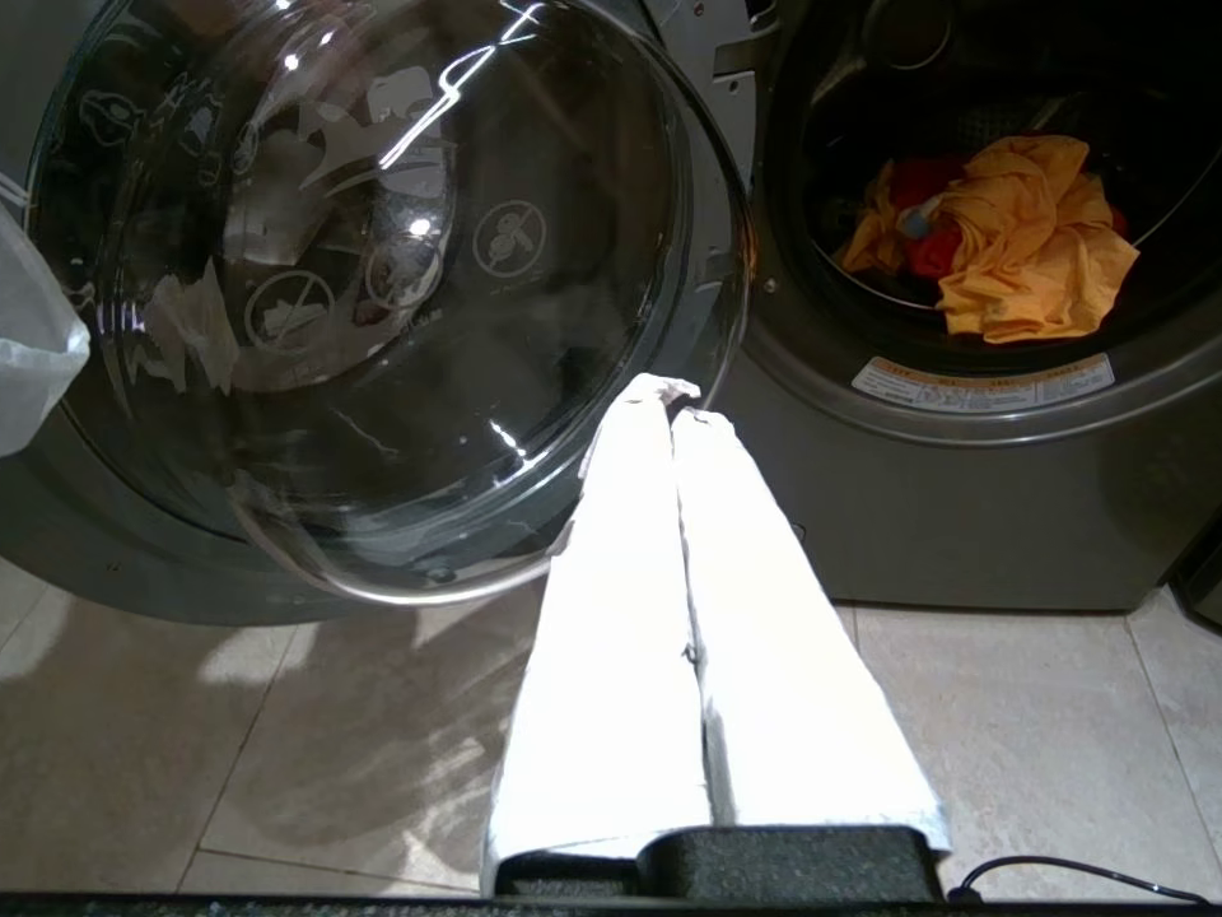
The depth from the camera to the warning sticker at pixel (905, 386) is 32.2 inches.
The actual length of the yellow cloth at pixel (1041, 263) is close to 8.0 inches.
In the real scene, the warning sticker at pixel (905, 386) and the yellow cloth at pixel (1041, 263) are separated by 7.0 inches, point to point.
